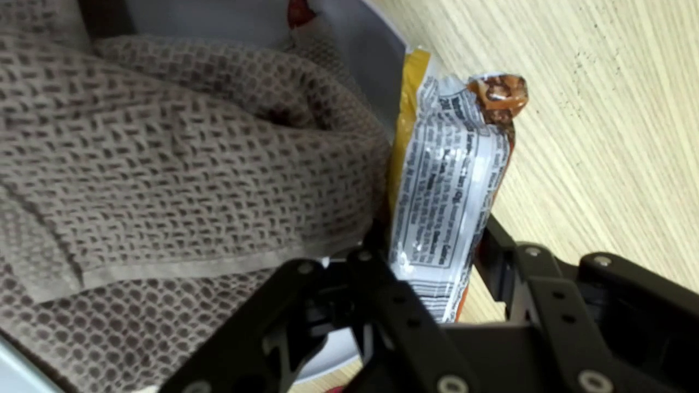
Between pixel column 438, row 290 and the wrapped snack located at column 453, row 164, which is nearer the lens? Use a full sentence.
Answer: Between the wrapped snack located at column 453, row 164 and pixel column 438, row 290, the one that comes first in depth is the wrapped snack located at column 453, row 164.
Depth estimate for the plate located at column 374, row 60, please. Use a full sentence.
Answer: The plate located at column 374, row 60 lies at roughly 18 cm from the camera.
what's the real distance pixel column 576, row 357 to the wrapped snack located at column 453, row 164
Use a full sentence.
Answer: In the real scene, pixel column 576, row 357 and the wrapped snack located at column 453, row 164 are separated by 7 cm, point to point.
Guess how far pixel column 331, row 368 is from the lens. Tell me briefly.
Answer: Pixel column 331, row 368 is at a depth of 26 cm.
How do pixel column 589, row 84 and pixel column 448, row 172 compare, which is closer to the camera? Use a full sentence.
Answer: Depth-wise, of pixel column 589, row 84 and pixel column 448, row 172, the nearer is pixel column 448, row 172.
